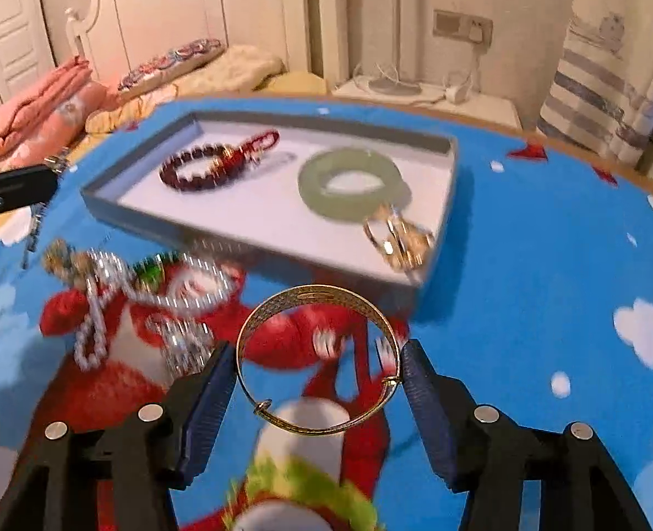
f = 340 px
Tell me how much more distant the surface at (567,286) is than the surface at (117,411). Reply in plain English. Just about 4.3 centimetres.
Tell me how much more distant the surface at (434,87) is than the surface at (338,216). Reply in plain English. Just about 64.5 centimetres.
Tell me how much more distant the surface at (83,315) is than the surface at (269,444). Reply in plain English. Just about 5.2 centimetres.
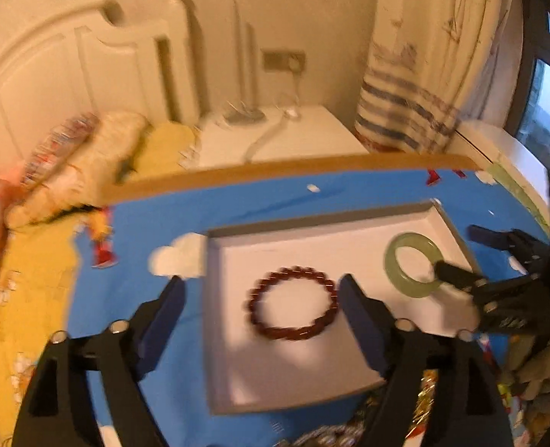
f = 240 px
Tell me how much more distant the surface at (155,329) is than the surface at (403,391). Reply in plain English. Just about 2.8 centimetres.
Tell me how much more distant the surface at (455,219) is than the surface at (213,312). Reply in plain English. Just about 9.3 centimetres.
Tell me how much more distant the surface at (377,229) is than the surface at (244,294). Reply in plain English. Just about 5.4 centimetres.
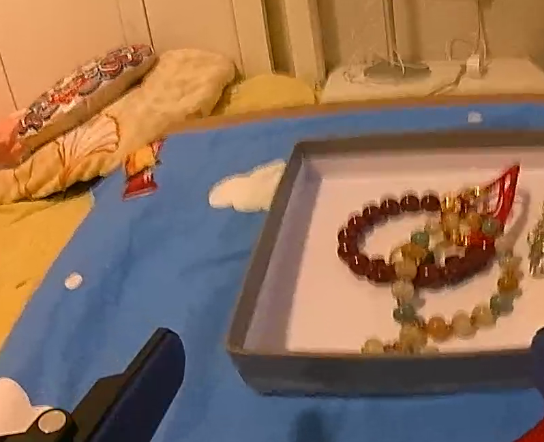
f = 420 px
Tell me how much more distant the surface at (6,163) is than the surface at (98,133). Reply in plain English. Just about 14.5 centimetres.
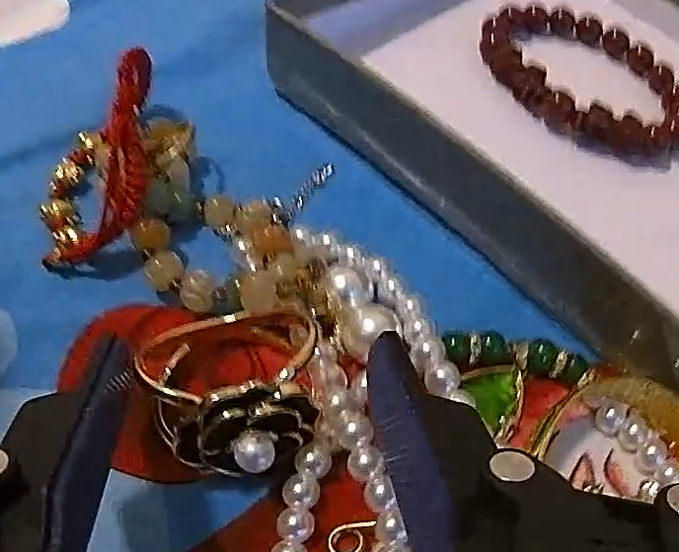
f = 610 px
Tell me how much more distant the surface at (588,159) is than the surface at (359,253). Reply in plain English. Just about 2.7 centimetres.
